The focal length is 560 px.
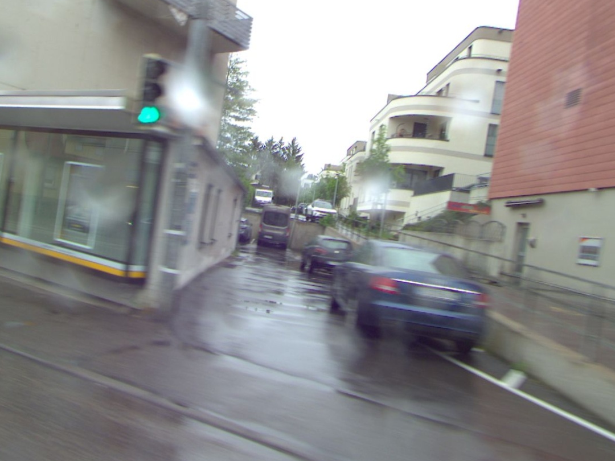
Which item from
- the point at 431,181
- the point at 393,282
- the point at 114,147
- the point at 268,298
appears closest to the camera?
the point at 393,282

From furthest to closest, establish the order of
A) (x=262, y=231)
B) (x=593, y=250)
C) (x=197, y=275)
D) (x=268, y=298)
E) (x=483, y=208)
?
(x=262, y=231), (x=483, y=208), (x=593, y=250), (x=197, y=275), (x=268, y=298)

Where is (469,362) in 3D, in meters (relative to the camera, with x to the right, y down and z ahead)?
(2.19, 1.75, 8.06)

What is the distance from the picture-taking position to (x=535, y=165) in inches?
927

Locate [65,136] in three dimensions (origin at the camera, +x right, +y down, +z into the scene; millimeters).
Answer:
(-3727, -1396, 8278)

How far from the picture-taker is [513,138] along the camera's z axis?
85.6 ft

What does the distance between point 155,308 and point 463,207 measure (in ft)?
71.9

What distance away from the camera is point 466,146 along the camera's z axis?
42.3 metres

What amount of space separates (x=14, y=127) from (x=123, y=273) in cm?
358

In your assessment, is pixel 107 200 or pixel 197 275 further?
pixel 197 275

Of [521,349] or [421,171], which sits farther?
[421,171]

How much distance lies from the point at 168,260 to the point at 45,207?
11.7 feet

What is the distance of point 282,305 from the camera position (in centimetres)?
1072

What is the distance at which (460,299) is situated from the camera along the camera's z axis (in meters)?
7.69

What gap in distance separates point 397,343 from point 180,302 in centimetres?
340

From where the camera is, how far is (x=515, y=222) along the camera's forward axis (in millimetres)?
24799

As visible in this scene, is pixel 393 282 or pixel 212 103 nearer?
pixel 393 282

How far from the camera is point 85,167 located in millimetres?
9779

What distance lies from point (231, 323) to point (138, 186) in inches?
89.7

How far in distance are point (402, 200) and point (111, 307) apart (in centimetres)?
3649

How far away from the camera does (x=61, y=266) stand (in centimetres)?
812

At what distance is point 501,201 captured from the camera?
26.6 metres

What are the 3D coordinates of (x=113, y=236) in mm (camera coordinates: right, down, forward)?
(-3299, 96, 9247)
